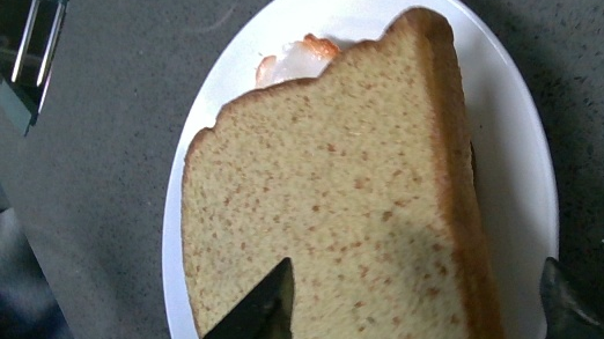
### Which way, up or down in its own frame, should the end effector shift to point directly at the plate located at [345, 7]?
up

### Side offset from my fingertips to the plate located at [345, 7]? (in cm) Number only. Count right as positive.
-1.9

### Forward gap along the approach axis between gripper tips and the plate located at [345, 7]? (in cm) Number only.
12.7

